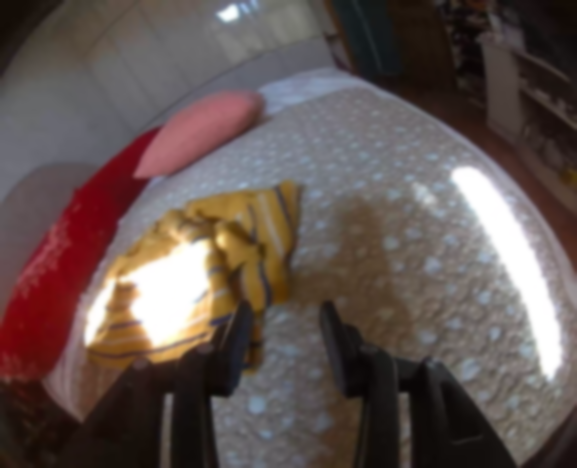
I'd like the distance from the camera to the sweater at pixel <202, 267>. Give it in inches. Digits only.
7.7
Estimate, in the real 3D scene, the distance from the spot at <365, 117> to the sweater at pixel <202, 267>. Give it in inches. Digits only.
15.5
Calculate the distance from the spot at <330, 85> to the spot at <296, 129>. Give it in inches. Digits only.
14.9
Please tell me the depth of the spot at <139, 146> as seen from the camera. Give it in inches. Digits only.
31.6
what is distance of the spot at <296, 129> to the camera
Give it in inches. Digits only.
16.7
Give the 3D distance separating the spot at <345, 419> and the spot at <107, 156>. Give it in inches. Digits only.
93.6
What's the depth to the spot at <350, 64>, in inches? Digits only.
73.2
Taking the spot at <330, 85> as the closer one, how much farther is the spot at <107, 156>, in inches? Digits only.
33.4
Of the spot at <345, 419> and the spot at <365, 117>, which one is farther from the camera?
spot at <365, 117>
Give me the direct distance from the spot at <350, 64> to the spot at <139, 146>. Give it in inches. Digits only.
97.2
